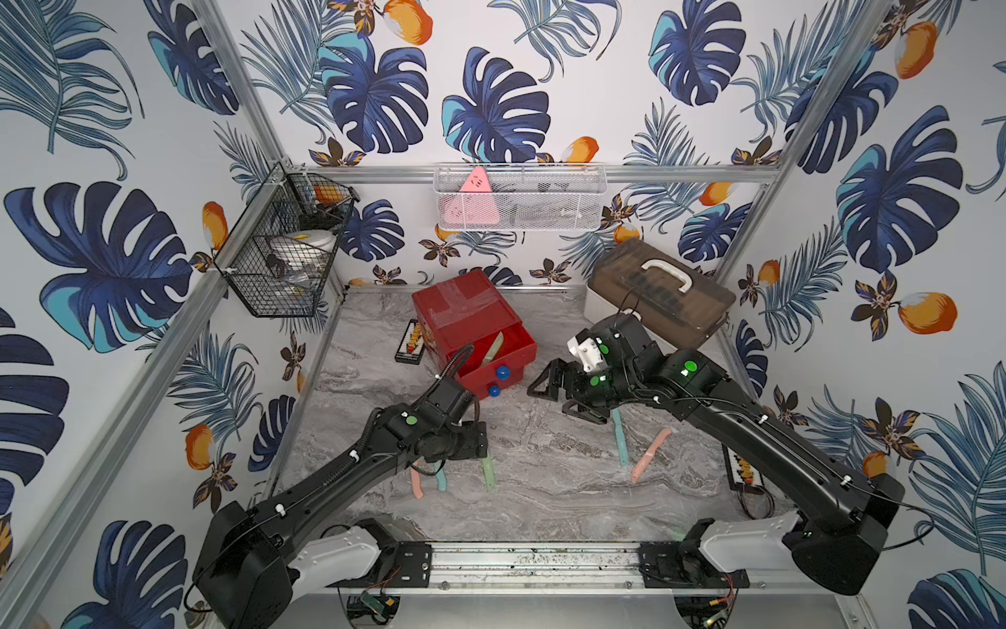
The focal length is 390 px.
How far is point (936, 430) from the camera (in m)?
0.60
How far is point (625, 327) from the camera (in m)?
0.52
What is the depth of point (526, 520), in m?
0.82
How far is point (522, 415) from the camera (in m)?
0.97
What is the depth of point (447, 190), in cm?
96.1
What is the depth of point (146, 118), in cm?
59.6
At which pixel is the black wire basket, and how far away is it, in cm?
(279, 257), 83.3 cm
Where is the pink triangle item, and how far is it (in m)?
(475, 204), 0.890 m
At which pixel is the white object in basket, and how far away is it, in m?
(308, 251), 0.820 m
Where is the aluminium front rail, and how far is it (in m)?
(457, 566), 0.773 m
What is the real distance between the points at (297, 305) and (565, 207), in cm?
64.4
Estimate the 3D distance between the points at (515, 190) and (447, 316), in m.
0.41
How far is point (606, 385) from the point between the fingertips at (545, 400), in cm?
14.5
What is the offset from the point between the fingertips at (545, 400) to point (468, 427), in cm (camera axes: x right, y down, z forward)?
-14.1, 5.4, 2.5
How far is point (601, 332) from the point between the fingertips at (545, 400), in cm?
20.8
